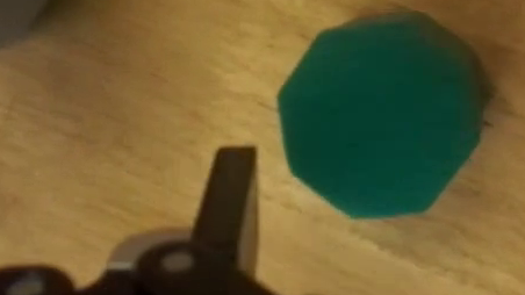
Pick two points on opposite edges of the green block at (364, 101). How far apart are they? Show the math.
Actual size ≈ 3.7 cm
Edges: (301, 59), (463, 166)
Size in the image = √((463 - 301)² + (166 - 59)²) = 194 px
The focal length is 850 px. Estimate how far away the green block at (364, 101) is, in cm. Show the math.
Depth = focal length × actual size / size in the image = 850 × 3.7 / 194 = 16.2 cm
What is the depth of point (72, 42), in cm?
21.5
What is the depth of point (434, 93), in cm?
15.6
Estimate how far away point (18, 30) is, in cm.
20.3
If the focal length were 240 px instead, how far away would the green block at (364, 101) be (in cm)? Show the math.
Depth = focal length × actual size / size in the image = 240 × 3.7 / 194 = 4.6 cm
